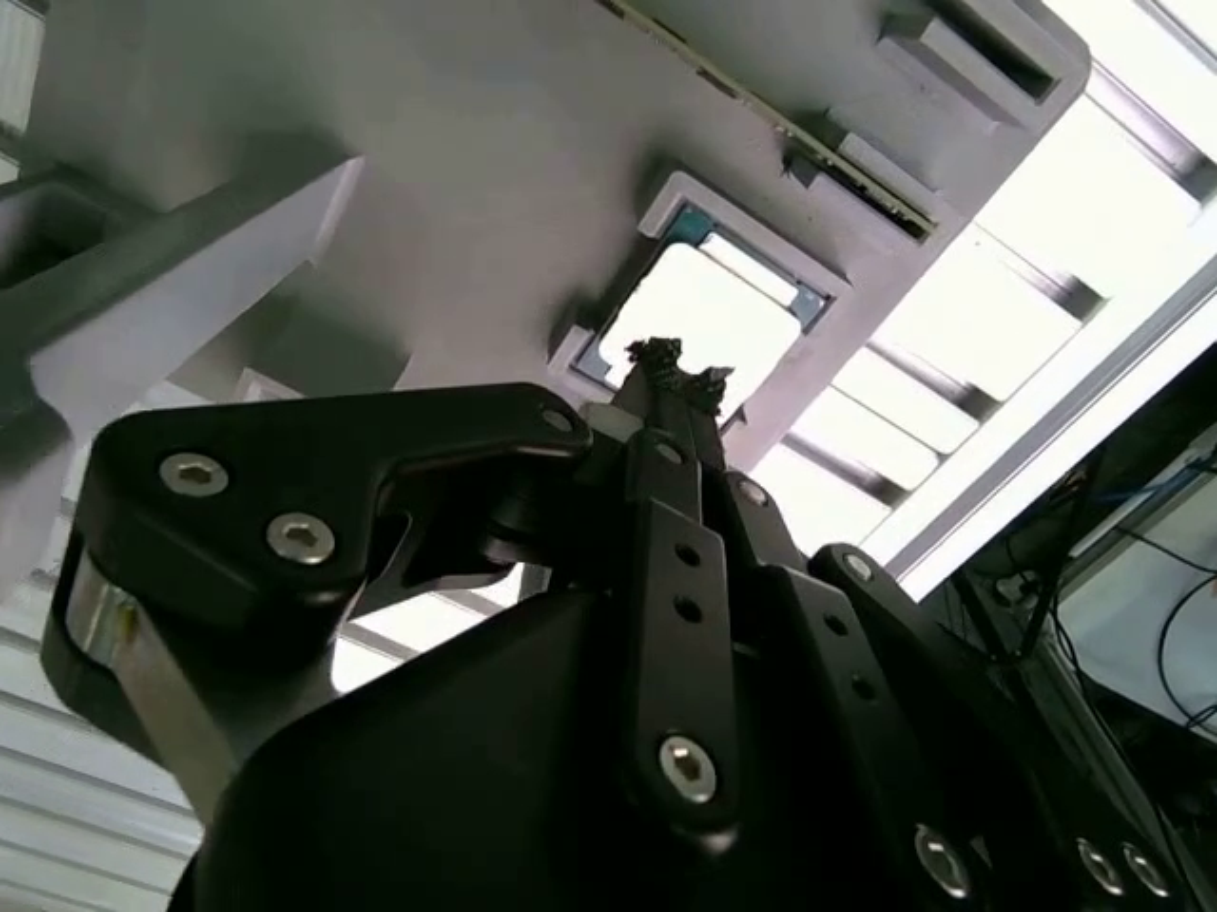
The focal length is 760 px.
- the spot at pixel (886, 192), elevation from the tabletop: 2.6 cm
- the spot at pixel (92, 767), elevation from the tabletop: 0.0 cm
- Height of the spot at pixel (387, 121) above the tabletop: 0.0 cm
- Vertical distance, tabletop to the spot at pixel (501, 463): 11.5 cm
